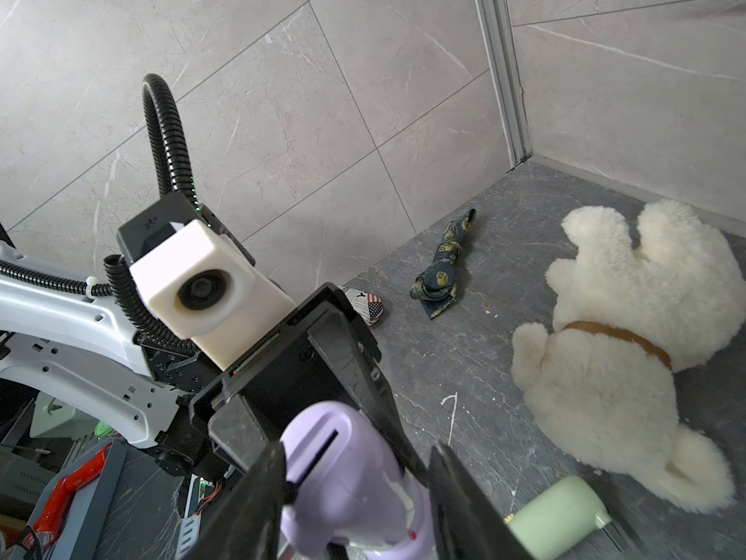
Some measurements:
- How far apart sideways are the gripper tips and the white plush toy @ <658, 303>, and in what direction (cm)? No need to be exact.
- 26 cm right.
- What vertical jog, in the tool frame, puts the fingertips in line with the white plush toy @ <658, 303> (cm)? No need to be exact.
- 6 cm down.
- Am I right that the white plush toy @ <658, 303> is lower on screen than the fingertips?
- No.
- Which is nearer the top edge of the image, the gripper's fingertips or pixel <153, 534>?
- The gripper's fingertips.
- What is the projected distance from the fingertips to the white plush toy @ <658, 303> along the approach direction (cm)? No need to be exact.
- 18 cm.
